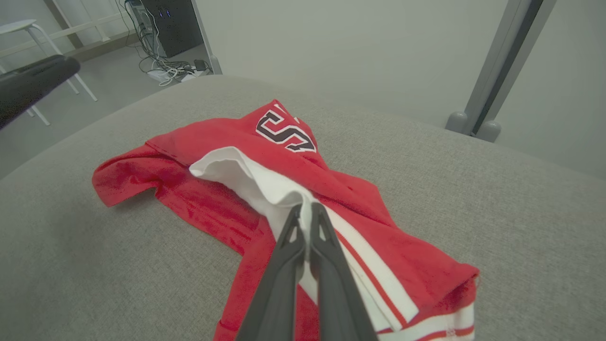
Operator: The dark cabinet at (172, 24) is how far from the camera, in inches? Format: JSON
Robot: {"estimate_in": 71.4}
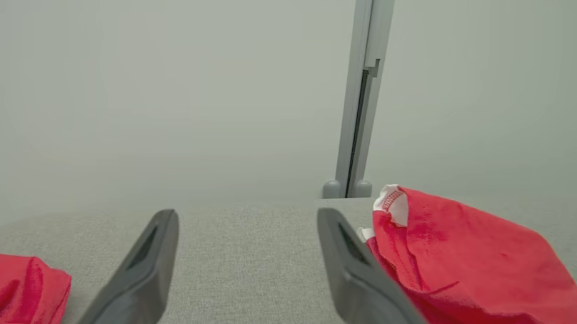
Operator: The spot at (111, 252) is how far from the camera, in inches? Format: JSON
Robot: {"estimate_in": 13.6}
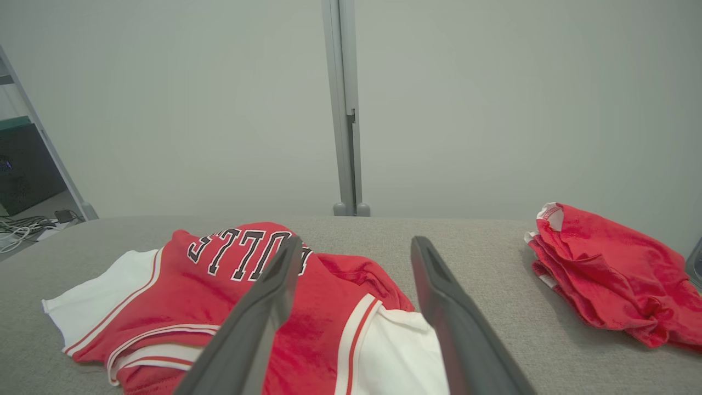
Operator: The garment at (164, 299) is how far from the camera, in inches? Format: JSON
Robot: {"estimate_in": 11.5}
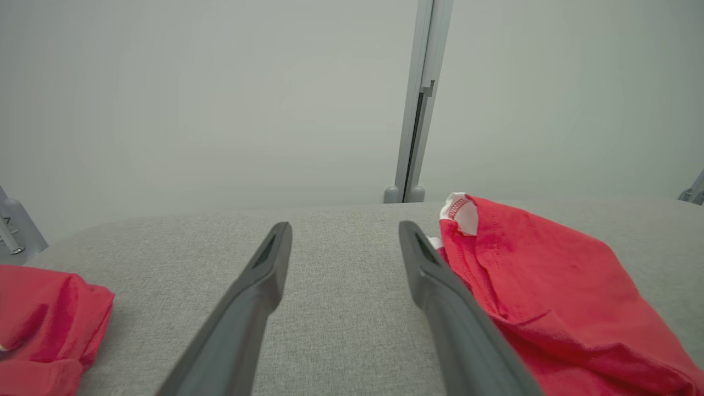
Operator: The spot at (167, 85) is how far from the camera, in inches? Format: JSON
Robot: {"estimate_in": 21.7}
